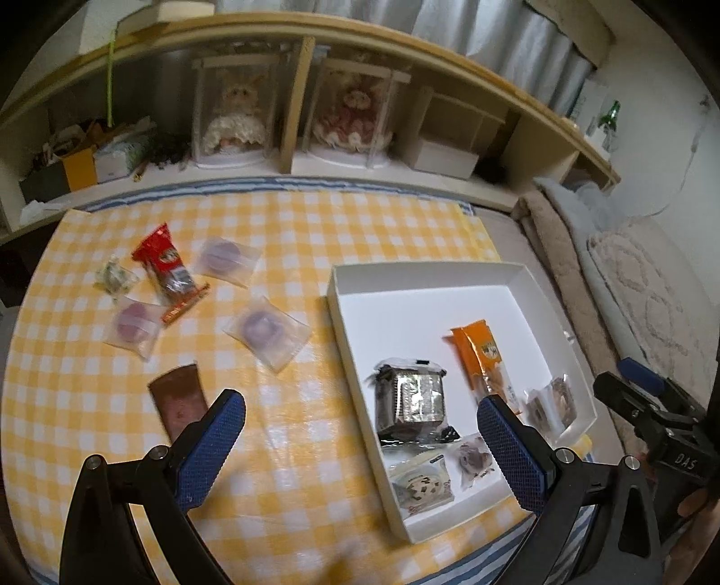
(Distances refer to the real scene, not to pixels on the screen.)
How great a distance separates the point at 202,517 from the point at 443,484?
221mm

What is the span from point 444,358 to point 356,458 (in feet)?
0.513

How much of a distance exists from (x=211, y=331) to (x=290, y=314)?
87 mm

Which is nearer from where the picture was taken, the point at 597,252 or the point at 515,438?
the point at 515,438

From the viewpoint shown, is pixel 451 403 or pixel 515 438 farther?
pixel 451 403

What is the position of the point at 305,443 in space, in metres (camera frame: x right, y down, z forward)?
(-0.049, 0.116, 0.244)

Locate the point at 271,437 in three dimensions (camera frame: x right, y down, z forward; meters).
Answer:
(-0.079, 0.109, 0.238)

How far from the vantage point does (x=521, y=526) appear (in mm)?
229

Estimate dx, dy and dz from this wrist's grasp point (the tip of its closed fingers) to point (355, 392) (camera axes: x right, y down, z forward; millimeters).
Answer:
(-3, 35, 131)

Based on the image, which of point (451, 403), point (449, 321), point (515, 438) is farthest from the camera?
point (449, 321)

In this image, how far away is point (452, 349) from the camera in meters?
0.342

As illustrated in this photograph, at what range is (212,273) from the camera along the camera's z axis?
302mm

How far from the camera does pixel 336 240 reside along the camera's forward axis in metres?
0.383

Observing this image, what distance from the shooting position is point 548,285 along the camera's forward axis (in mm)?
526

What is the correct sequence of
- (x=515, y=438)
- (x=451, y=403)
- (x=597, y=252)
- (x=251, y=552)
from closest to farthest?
(x=515, y=438), (x=251, y=552), (x=451, y=403), (x=597, y=252)

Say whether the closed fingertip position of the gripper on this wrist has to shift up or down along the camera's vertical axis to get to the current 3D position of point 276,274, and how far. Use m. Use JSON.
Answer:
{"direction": "up", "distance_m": 0.083}

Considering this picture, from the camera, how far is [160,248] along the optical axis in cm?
27.4

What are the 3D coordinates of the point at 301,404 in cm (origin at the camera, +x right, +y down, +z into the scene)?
(-5.5, 8.3, 26.3)

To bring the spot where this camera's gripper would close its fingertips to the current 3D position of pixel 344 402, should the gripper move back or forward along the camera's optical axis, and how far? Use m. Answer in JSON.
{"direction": "forward", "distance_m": 0.146}

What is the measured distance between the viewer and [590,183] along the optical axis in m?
0.570

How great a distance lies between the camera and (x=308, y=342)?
29.9 cm

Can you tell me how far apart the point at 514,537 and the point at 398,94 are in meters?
0.701

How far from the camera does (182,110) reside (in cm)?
43.0

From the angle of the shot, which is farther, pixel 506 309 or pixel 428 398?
pixel 506 309

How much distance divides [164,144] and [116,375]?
1.636 ft

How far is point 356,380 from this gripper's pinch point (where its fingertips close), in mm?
122

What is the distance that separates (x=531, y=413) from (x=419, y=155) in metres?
0.525
